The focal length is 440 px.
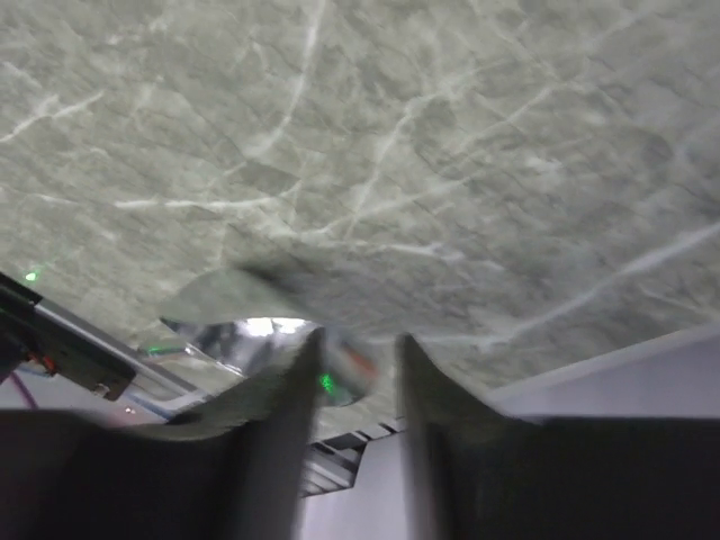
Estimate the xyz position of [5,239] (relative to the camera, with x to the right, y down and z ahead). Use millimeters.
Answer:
(-208, -16, 251)

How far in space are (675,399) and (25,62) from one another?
286 millimetres

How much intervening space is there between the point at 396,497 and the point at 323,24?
0.983 ft

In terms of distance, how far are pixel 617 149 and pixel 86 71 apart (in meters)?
0.171

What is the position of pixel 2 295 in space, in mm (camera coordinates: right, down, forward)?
(-243, 18, 291)

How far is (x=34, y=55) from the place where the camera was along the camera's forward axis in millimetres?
151

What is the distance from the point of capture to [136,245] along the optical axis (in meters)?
0.218

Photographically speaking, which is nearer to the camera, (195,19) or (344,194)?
(195,19)

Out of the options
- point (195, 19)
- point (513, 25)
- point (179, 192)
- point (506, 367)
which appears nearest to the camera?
point (513, 25)

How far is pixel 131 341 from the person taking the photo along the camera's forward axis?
305 millimetres

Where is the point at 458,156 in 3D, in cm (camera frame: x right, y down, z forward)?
(2.7, -3.4, 13.5)

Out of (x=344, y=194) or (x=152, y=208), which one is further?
(x=152, y=208)

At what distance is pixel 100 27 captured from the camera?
5.34 inches

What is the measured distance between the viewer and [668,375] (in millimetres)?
180

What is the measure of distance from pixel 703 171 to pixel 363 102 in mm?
95

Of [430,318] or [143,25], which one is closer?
[143,25]

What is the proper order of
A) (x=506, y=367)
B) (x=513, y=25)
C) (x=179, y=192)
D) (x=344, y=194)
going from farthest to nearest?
(x=506, y=367) > (x=179, y=192) > (x=344, y=194) > (x=513, y=25)

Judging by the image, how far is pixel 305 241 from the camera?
182mm

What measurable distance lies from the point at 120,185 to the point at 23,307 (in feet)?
0.588

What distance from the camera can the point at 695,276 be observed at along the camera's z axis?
0.142 metres

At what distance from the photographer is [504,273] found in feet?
0.540

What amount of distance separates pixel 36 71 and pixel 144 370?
0.231m

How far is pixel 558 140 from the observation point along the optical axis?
122 millimetres
